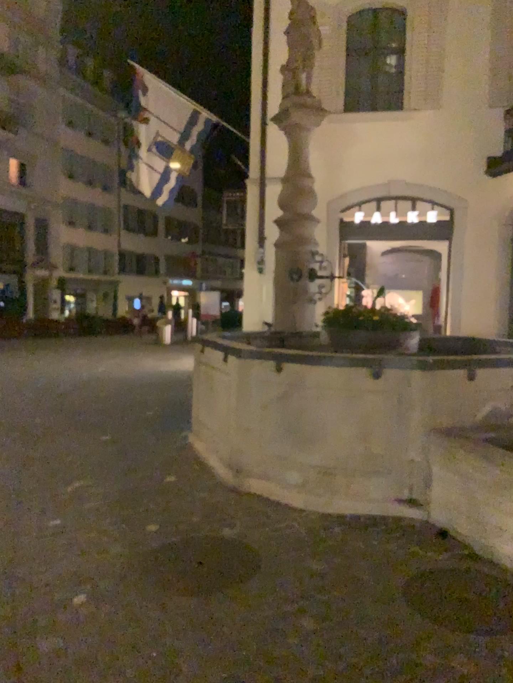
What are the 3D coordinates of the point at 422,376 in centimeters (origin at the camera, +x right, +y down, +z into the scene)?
(115, 29, 396)

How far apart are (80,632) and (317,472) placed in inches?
77.3

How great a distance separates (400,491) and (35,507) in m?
2.62

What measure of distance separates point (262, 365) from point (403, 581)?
188cm

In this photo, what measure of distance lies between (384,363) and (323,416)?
579 mm

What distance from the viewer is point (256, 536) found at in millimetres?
3623

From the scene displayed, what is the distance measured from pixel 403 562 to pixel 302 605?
74 centimetres

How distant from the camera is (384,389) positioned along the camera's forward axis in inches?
158

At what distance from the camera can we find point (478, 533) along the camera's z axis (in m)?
3.42

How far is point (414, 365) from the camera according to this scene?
13.1 feet

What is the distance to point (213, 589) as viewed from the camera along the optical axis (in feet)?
9.88

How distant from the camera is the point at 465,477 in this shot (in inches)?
138

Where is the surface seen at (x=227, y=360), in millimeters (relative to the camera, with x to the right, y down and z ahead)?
(-229, 212, 4656)

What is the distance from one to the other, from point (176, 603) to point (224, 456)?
1787 millimetres

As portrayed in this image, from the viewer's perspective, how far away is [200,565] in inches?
129

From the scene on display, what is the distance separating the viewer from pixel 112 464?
4.92m

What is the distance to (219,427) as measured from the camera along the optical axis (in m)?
4.68

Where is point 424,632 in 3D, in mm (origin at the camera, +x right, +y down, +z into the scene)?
(777, 1370, 2635)
